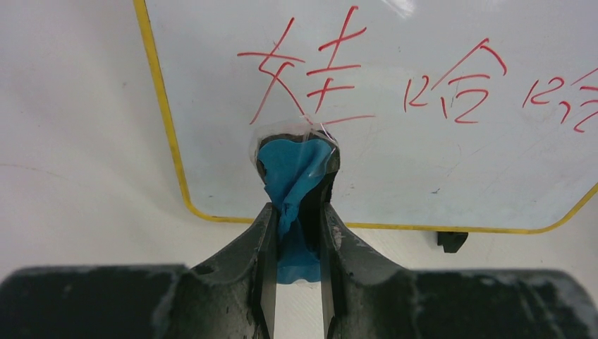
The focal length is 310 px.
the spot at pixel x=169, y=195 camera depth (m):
0.285
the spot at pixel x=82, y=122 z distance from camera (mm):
282
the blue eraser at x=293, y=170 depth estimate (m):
0.123
